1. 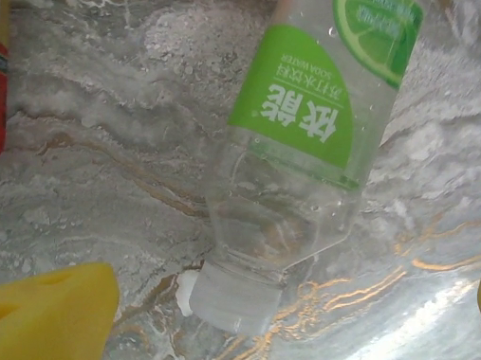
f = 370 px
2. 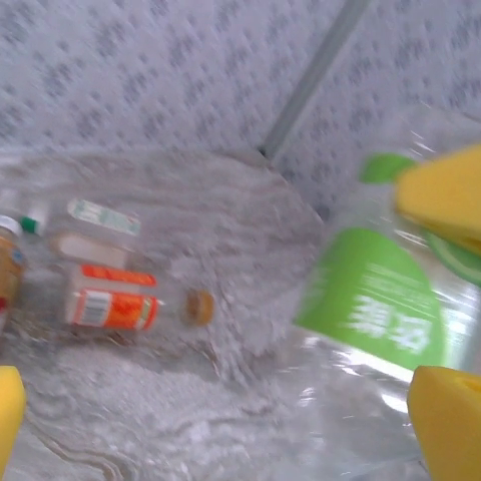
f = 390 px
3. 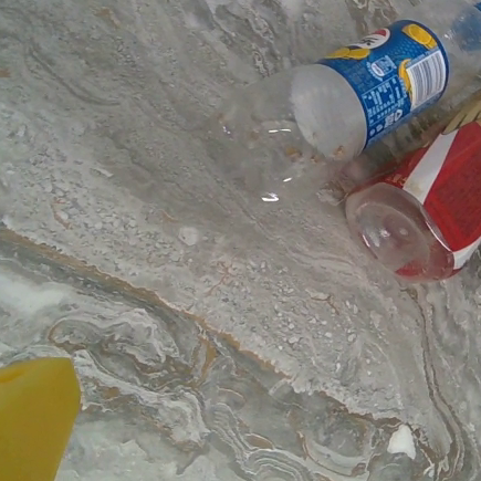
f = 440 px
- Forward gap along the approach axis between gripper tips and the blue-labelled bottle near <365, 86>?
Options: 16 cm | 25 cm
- 16 cm
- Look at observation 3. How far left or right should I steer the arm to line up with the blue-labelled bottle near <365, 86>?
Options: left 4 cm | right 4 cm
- right 4 cm
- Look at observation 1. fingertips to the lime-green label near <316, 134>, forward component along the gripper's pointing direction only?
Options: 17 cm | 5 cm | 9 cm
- 5 cm
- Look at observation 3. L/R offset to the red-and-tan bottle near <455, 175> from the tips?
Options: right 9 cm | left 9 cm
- right 9 cm
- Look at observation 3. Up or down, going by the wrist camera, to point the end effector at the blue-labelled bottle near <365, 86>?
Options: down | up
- up
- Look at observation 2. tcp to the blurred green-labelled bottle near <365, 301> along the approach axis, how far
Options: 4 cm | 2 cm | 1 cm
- 4 cm
